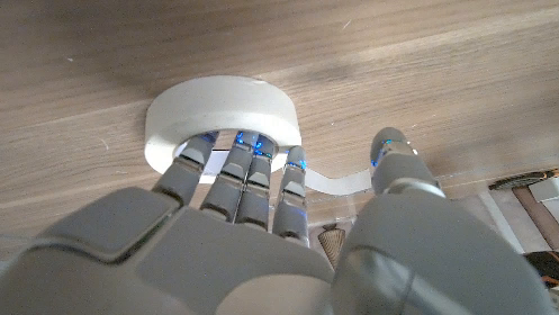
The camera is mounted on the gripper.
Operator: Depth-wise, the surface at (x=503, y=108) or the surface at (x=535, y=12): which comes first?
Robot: Looks like the surface at (x=535, y=12).
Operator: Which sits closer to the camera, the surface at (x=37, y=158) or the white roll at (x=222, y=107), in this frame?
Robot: It looks like the white roll at (x=222, y=107) is nearer.
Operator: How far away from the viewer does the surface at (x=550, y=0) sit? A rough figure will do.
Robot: Its depth is about 6 in.
